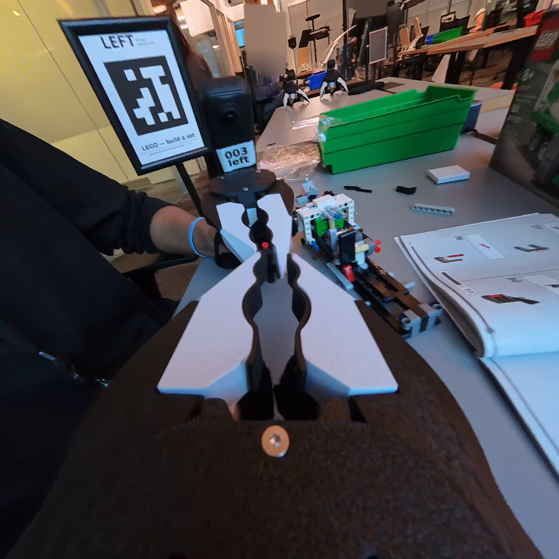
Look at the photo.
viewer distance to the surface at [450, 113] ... 46.5 centimeters
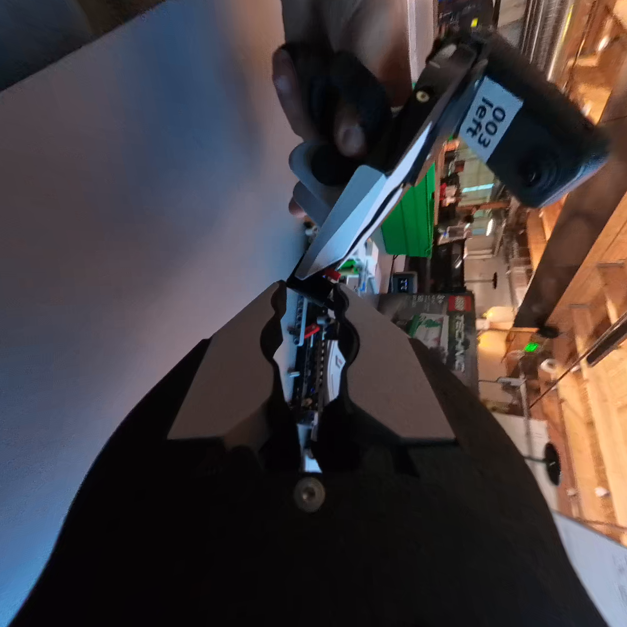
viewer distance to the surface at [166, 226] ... 14.3 centimeters
